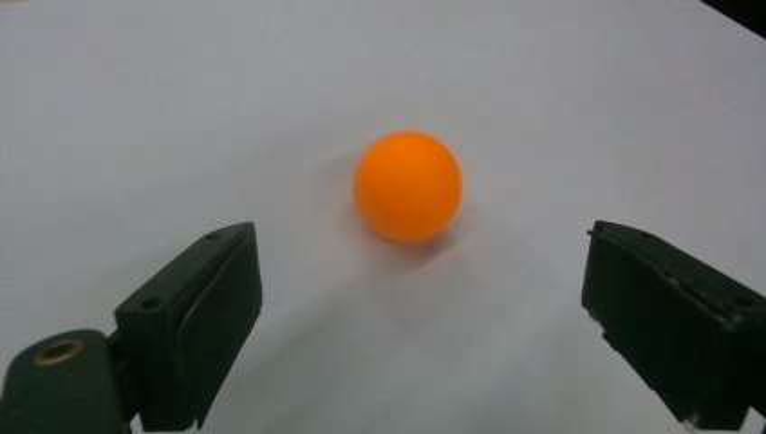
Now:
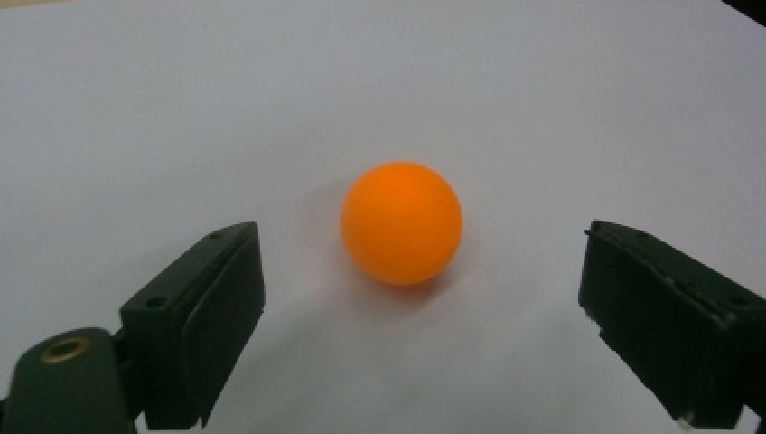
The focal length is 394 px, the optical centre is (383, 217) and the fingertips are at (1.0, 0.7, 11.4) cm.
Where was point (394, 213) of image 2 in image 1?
[401, 175]
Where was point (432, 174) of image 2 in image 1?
[436, 142]
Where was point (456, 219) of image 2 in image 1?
[456, 182]
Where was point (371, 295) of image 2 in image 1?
[379, 259]
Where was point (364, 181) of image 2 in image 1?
[374, 148]
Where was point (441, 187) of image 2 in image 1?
[444, 154]
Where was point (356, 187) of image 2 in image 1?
[367, 154]
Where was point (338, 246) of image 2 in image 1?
[350, 211]
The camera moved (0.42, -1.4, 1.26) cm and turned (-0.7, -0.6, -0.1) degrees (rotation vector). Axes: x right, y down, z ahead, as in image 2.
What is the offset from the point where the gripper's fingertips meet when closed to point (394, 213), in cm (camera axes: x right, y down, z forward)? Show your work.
Match in image 1: (401, 175)
Lens distortion: small
Corrected for the turn = (401, 175) rotated by (0.7, 0.6, 0.1) degrees = (405, 170)
Shift in y = 170 − 213 = -43 px
Pixels from centre = 170 − 217 = -47 px
Depth = (focal length × move down − pixels from centre × move ahead) ÷ shift = (394 × (-1.4) − (-47) × 1.26) ÷ (-43) = (-551.6 − (-59.22)) ÷ (-43) = -492.38 ÷ (-43) = 11.5 cm
Right of the camera = (x − centre x) × depth ÷ focal length = (394 − 383) × 11.5 ÷ 394 = 0.3 cm
Down from the camera = (y − centre y) × depth ÷ focal length = (213 − 217) × 11.5 ÷ 394 = -0.1 cm
From the fingertips = (right, down, depth) − fingertips = (0.3, -0.1, 11.5) − (1.0, 0.7, 11.4) = (-0.7, -0.8, 0.1) cm
Between the fingers? yes
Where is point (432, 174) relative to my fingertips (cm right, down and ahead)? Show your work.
Match in image 1: (436, 142)
Lens distortion: small
Corrected for the turn = (436, 142) rotated by (0.7, 0.6, 0.1) degrees = (440, 137)
Shift in y = 137 − 174 = -37 px
Pixels from centre = 137 − 217 = -80 px
Depth = (focal length × move down − pixels from centre × move ahead) ÷ shift = (394 × (-1.4) − (-80) × 1.26) ÷ (-37) = (-551.6 − (-100.8)) ÷ (-37) = -450.8 ÷ (-37) = 12.2 cm
Right of the camera = (x − centre x) × depth ÷ focal length = (432 − 383) × 12.2 ÷ 394 = 1.5 cm
Down from the camera = (y − centre y) × depth ÷ focal length = (174 − 217) × 12.2 ÷ 394 = -1.3 cm
From the fingertips = (right, down, depth) − fingertips = (1.5, -1.3, 12.2) − (1.0, 0.7, 11.4) = (0.5, -2.0, 0.8) cm
Between the fingers? maybe
